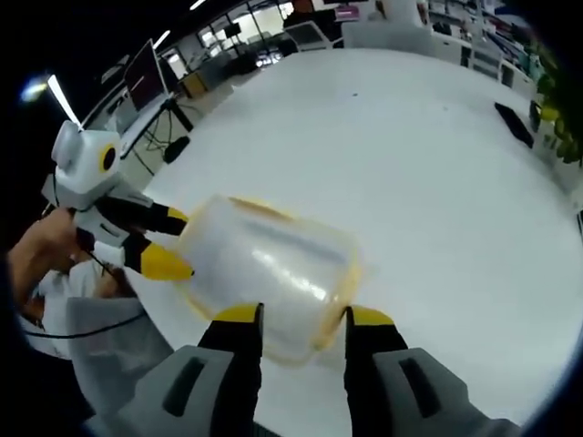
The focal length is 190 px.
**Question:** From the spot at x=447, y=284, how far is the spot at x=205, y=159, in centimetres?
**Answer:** 47.6

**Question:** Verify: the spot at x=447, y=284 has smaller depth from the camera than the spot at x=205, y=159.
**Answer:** Yes

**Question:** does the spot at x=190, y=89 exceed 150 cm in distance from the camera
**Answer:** Yes

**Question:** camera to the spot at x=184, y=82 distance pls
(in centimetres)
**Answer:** 314.9

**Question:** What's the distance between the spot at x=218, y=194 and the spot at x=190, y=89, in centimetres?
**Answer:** 508.4

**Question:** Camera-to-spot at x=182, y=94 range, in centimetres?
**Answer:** 349.1

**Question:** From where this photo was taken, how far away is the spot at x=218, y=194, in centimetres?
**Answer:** 30.4

